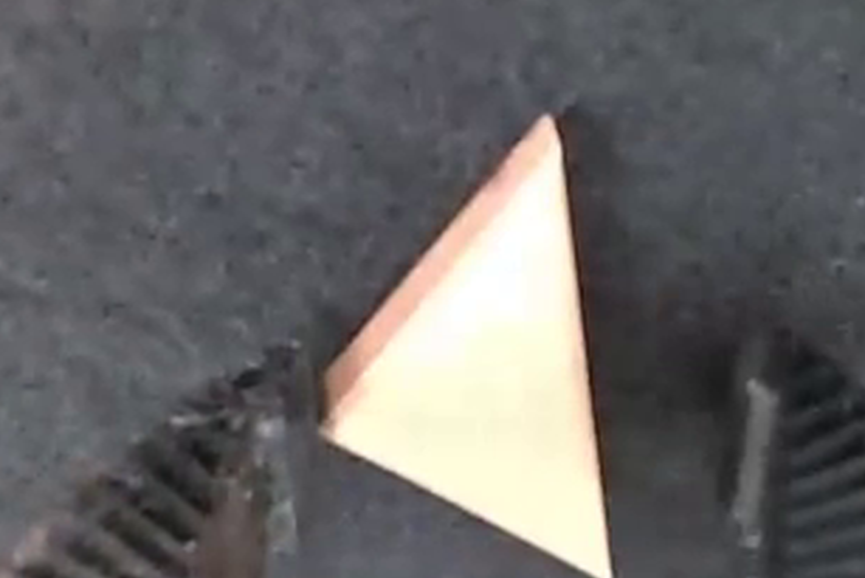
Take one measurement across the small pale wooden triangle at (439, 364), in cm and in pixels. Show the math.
Actual size: about 2.5 cm
Endpoints: (325, 378), (585, 348)
Size in the image = sqrt((585 - 325)^2 + (378 - 348)^2) = 262 px
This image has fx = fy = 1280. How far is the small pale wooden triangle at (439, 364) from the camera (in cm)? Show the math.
Depth = focal length * actual size / size in the image = 1280 * 2.5 / 262 = 12.2 cm
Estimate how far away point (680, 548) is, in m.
0.132
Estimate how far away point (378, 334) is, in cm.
11.9
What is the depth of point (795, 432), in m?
0.106
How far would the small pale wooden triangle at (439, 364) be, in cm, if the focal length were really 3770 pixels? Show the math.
Depth = focal length * actual size / size in the image = 3770 * 2.5 / 262 = 36.0 cm
